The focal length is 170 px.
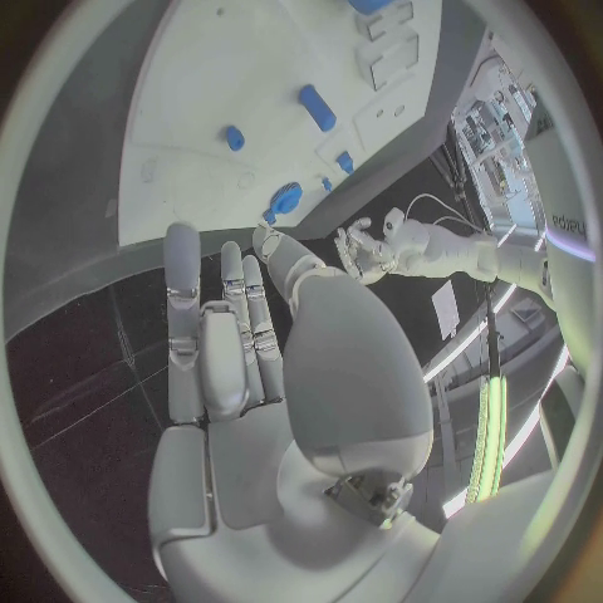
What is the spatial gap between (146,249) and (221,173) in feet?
0.445

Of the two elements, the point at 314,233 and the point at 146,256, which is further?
the point at 314,233

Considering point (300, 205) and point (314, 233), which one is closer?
point (300, 205)

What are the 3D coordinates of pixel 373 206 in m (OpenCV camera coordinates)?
(0.359, -0.345, 0.682)

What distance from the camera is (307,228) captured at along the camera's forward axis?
0.538 m

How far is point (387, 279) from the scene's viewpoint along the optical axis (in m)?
0.973

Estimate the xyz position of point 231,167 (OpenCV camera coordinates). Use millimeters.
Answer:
(-69, -116, 155)

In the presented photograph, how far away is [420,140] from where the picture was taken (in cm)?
31.4

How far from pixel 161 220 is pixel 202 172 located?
69 mm

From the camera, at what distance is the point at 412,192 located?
0.585 m

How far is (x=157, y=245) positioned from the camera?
18.6cm

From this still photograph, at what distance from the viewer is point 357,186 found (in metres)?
0.437

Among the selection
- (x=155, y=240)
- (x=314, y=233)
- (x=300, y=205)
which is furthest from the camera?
(x=314, y=233)

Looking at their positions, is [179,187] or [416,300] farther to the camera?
[416,300]

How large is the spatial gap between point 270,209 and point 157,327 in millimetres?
625

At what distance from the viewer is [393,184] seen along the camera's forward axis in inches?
24.06

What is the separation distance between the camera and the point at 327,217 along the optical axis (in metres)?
0.560

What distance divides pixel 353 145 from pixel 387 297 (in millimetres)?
913

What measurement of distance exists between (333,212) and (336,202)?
77 mm

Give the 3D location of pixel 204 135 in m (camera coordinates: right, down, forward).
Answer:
(-0.074, -0.109, 0.101)

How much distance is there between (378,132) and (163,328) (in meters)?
0.840

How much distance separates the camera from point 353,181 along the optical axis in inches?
15.18

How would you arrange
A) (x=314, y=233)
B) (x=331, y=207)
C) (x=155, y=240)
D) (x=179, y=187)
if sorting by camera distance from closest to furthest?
(x=179, y=187)
(x=155, y=240)
(x=331, y=207)
(x=314, y=233)
